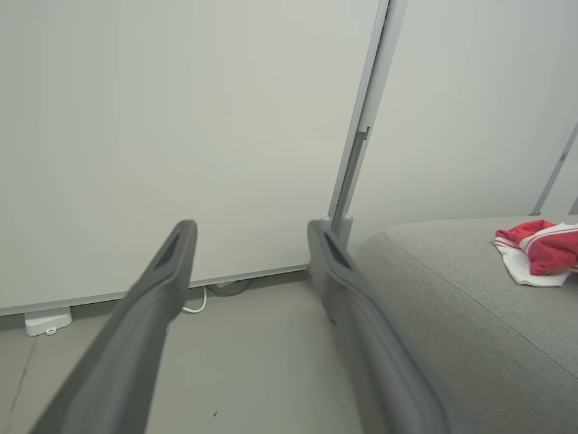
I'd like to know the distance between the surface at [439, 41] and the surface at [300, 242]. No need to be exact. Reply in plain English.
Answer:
The surface at [439, 41] and the surface at [300, 242] sit about 64 cm from each other.
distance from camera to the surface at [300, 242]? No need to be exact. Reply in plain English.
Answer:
The camera sees the surface at [300, 242] at a depth of 87 cm.
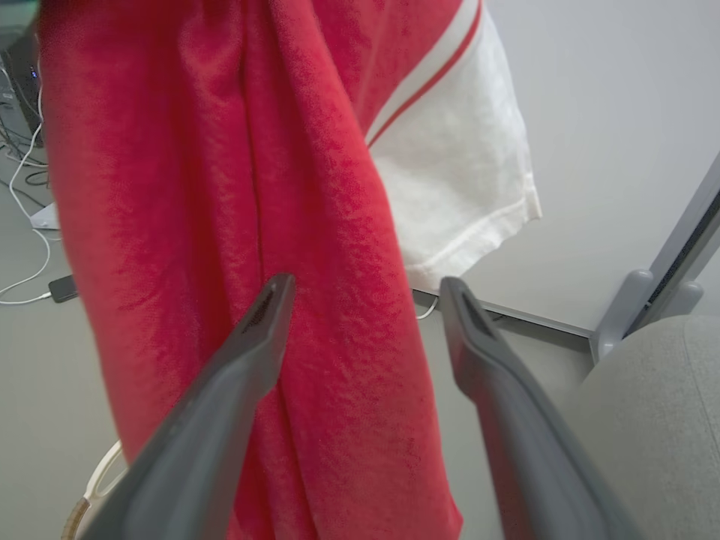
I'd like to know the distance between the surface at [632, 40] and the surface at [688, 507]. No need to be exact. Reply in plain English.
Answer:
The surface at [632, 40] and the surface at [688, 507] sit about 54 cm from each other.
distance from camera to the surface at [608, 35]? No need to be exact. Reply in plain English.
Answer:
The camera sees the surface at [608, 35] at a depth of 46 cm.
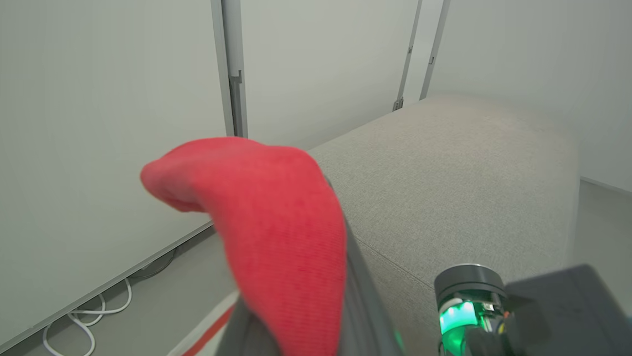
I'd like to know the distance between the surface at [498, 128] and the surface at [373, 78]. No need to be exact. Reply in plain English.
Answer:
The surface at [498, 128] and the surface at [373, 78] sit about 61 cm from each other.
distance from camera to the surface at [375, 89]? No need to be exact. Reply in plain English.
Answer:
The camera sees the surface at [375, 89] at a depth of 128 cm.
